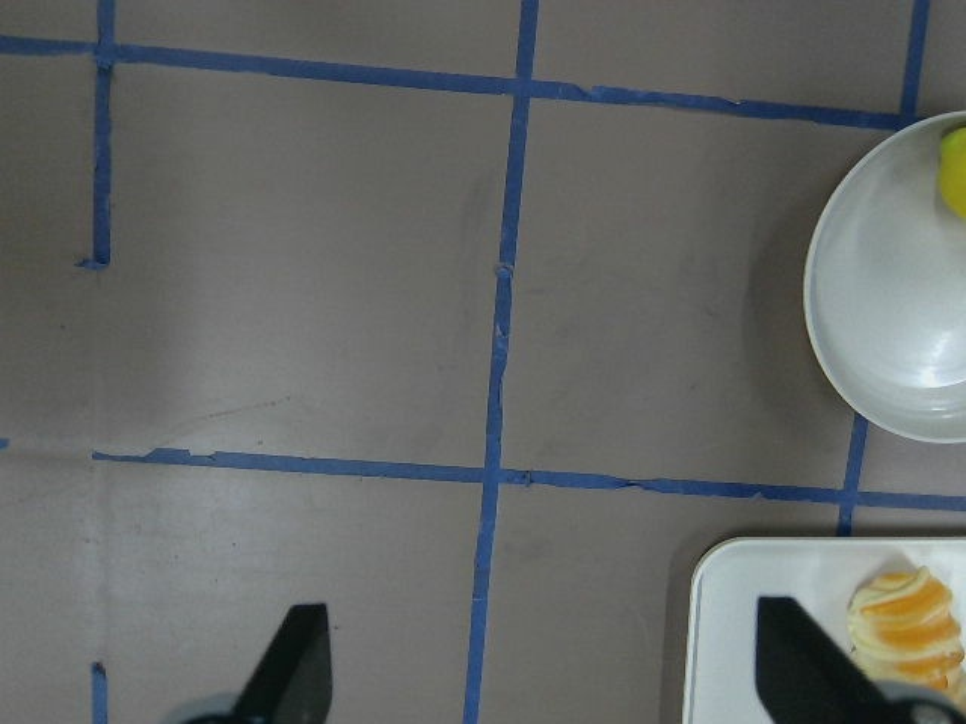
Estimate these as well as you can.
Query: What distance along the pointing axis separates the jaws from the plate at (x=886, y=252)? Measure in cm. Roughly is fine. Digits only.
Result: 29
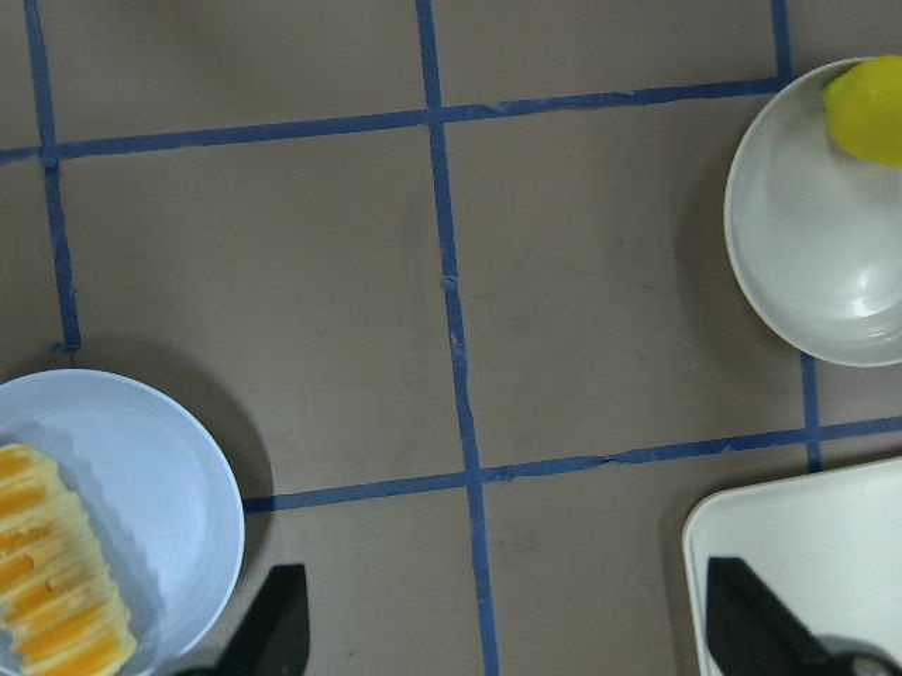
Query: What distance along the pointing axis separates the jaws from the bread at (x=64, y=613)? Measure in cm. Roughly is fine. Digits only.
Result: 20
